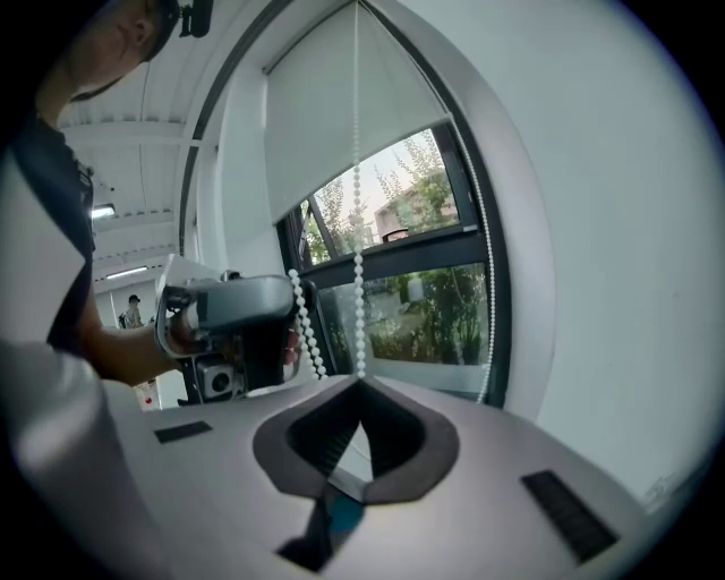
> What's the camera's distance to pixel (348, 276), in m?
It's roughly 0.598m from the lens.
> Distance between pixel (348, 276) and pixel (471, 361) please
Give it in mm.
Around 616mm, point to point.
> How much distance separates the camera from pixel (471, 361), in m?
It's about 0.619m away.
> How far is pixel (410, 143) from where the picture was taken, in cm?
It's about 51.5cm away.
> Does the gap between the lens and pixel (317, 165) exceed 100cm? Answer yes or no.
No
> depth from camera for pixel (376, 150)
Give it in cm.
Roughly 39.6cm from the viewpoint.
